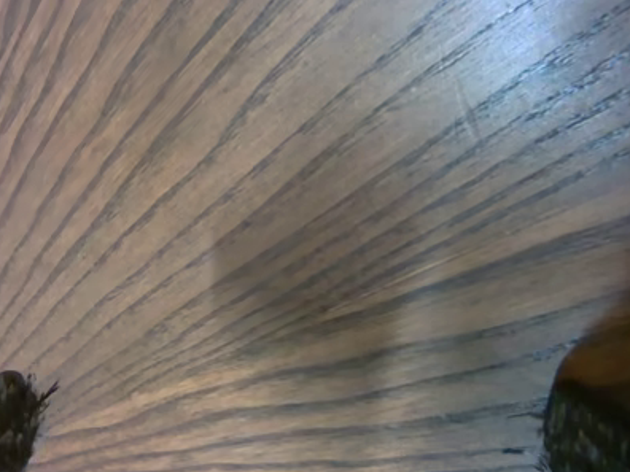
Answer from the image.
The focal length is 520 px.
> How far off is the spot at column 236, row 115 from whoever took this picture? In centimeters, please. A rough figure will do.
11cm.
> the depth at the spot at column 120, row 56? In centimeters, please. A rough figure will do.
13cm.
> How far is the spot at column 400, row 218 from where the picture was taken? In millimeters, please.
103mm.
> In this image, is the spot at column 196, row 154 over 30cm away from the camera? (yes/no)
No.
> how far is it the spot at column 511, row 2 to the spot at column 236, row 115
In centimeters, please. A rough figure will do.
6cm.
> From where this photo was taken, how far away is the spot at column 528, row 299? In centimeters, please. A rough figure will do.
10cm.
